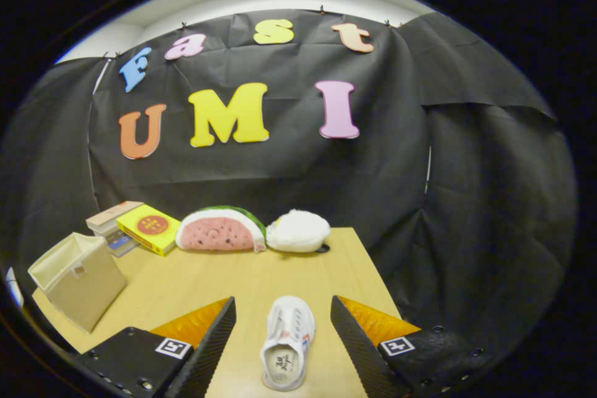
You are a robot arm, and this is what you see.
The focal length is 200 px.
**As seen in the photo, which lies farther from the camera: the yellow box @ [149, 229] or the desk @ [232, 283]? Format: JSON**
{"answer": "yellow box"}

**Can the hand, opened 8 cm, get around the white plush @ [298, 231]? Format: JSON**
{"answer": false}

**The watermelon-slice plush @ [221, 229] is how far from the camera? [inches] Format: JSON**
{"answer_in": 22.6}

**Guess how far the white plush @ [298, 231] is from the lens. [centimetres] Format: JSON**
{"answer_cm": 56.3}

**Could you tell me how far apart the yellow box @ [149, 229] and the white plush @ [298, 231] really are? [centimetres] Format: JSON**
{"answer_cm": 52.9}

